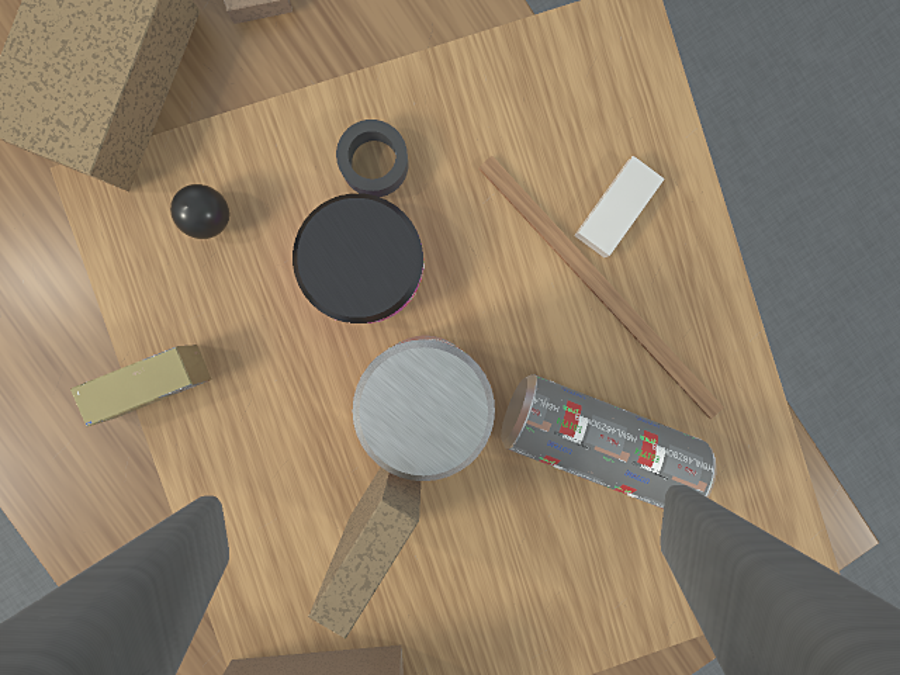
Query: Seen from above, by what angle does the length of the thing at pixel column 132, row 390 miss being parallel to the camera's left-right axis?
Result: 22 degrees
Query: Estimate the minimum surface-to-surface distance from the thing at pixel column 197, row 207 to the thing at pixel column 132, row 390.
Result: 2.8in
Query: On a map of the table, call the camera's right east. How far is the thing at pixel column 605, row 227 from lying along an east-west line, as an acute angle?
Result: 54 degrees
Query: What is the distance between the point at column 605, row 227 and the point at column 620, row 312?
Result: 2.4in
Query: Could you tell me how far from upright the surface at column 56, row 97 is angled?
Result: 90 degrees
